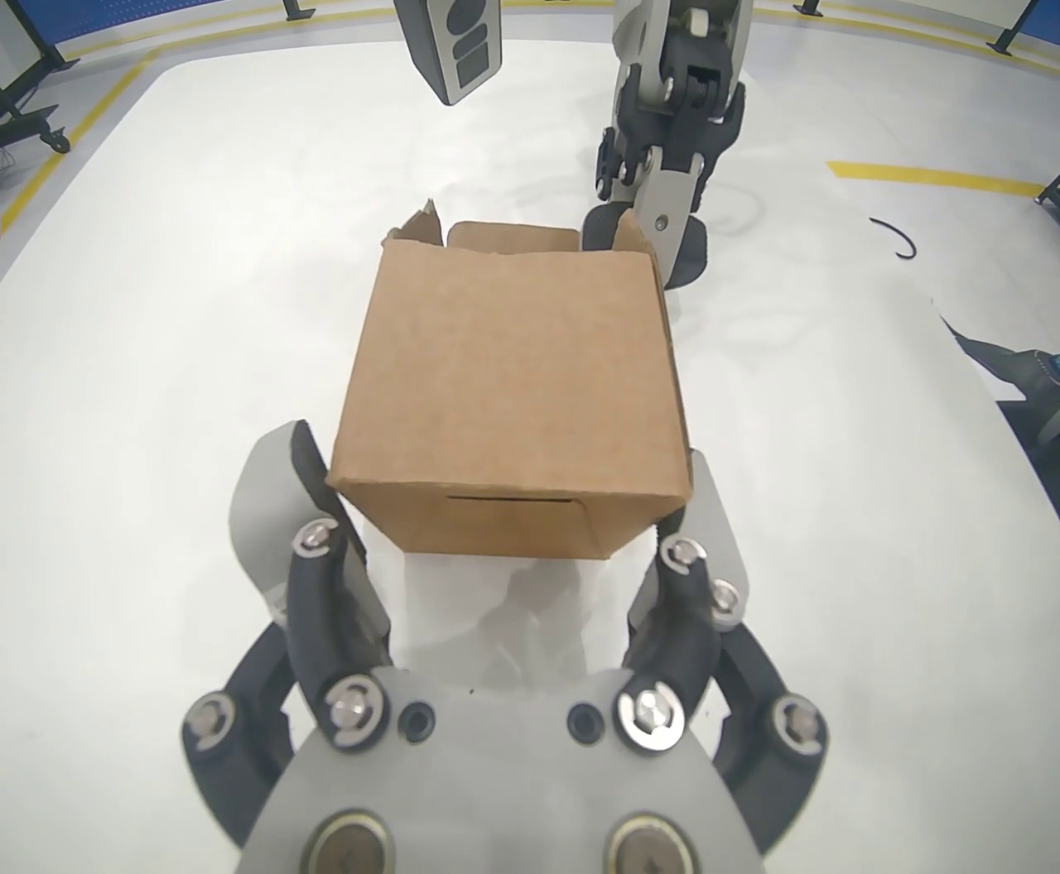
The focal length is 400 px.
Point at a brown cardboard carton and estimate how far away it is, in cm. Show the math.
Location: (515, 372)
Edge pixels: (346, 393), (681, 409)
Size in the image = sqrt((681 - 346)^2 + (409 - 393)^2) = 335 px
True size: about 8.2 cm
Distance from the camera = focal length * true size / size in the image = 400 * 8.2 / 335 = 9.8 cm
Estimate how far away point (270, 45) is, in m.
1.830
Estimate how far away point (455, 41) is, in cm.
14.7
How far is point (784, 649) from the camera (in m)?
0.141
